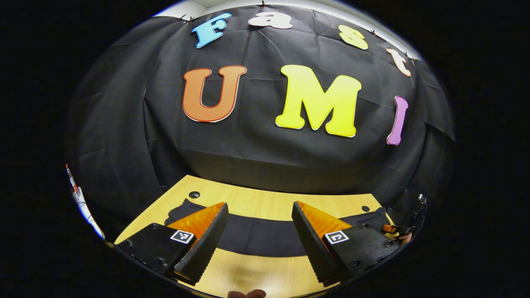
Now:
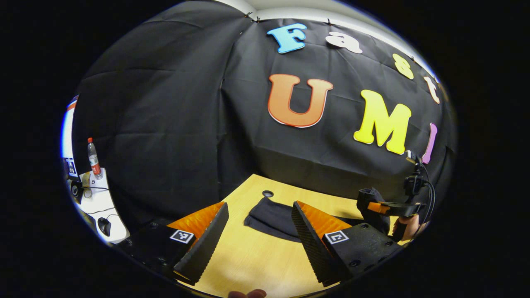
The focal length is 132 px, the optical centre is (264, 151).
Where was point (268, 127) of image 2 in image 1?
[186, 127]
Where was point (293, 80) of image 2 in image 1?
[205, 73]
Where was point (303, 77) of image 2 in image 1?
[216, 67]
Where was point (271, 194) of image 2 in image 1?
[198, 195]
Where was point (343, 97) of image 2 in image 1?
[260, 80]
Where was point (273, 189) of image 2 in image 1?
[200, 189]
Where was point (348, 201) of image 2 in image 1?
[289, 197]
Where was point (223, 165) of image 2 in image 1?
[162, 170]
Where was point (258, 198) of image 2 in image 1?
[182, 200]
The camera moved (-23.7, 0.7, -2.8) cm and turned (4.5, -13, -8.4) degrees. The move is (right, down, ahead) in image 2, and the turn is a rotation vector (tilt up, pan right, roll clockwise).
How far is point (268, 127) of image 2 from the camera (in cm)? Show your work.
In image 1: (186, 127)
Lens distortion: too large to triangulate
Depth by eye ≈ 63.8 cm
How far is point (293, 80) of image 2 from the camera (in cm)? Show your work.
In image 1: (205, 73)
Lens distortion: too large to triangulate
Depth by eye ≈ 55.1 cm
